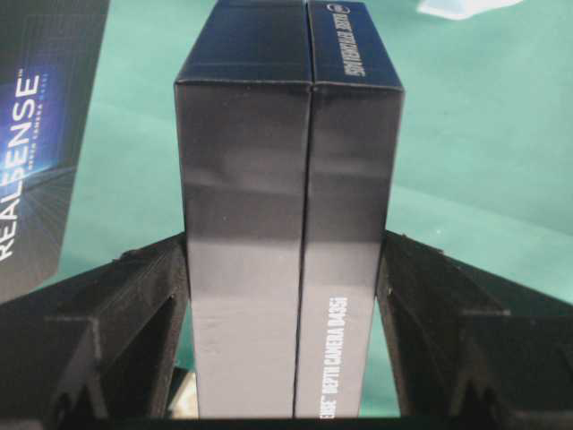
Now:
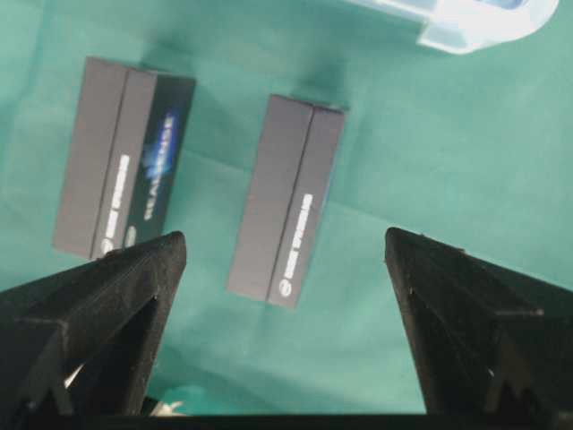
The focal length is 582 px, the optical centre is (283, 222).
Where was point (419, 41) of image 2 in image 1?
[419, 10]
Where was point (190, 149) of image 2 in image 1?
hidden
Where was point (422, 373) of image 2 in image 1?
on the gripper
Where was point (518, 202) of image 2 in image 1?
[523, 159]
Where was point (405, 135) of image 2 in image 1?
[410, 102]
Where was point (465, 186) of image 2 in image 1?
[470, 147]
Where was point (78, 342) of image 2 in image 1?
on the gripper
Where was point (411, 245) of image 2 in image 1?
on the gripper
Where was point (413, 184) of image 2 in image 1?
[420, 149]
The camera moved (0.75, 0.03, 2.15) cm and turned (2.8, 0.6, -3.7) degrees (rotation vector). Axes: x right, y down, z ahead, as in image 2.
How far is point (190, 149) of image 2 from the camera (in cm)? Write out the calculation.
Same point in image 1: hidden, so can't triangulate
Depth by eye ≈ 48.8 cm
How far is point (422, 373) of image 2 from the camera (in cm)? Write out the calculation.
Same point in image 1: it moves with the camera, so can't triangulate
Depth by eye ≈ 13.2 cm
